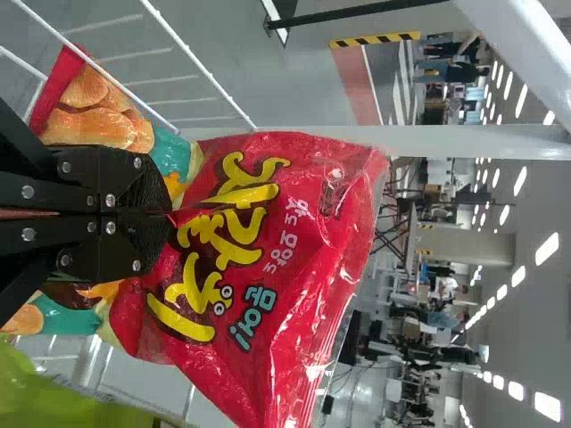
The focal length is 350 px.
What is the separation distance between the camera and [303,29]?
2.680 metres

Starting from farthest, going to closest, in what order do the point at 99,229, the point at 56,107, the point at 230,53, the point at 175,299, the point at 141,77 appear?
1. the point at 230,53
2. the point at 141,77
3. the point at 56,107
4. the point at 175,299
5. the point at 99,229

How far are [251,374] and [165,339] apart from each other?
1.73 inches

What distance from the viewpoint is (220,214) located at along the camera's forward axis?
156 millimetres

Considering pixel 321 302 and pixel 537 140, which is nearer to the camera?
pixel 321 302

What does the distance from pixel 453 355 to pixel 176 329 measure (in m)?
4.143

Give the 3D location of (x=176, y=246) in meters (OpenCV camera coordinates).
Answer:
(-0.051, 0.016, 0.159)

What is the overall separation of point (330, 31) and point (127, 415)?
10.895 ft

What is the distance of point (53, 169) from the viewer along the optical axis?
10.8 centimetres

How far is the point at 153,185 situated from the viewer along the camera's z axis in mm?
149

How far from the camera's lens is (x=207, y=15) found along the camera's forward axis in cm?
170.4

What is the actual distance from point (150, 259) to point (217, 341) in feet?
0.143

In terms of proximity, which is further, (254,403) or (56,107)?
(56,107)

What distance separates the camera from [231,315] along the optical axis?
0.473 feet

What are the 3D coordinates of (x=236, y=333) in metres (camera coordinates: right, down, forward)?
(-0.021, 0.049, 0.141)

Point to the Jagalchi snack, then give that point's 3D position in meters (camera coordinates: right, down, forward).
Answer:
(259,259), at (-0.013, 0.020, 0.147)

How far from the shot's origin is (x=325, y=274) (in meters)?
0.141

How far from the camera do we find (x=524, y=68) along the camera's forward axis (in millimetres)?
140
